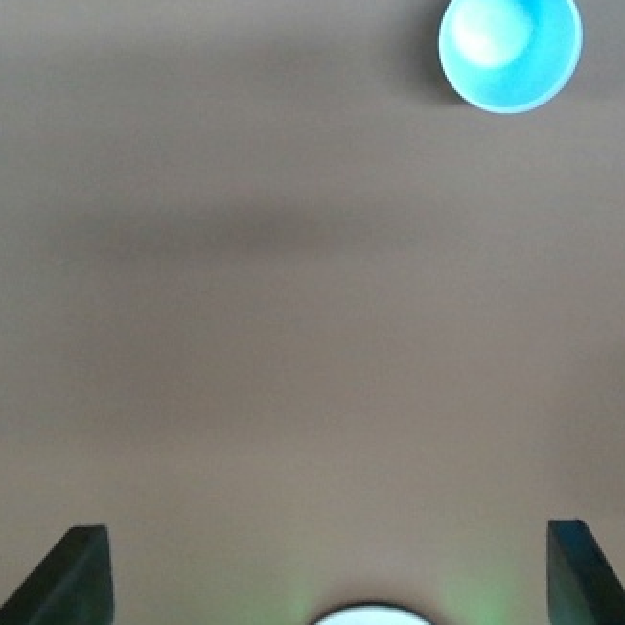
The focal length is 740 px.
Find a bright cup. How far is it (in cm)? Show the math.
Position in the image: (510, 27)
Opposite edges: (439, 39), (581, 39)
Size in pixels = 581 − 439 = 142 px
Actual size ≈ 8.3 cm
Distance = focal length × actual size ÷ size in pixels = 740 × 8.3 ÷ 142 = 43.3 cm
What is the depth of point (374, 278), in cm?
53.8
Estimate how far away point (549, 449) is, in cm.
59.5
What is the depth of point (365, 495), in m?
0.619
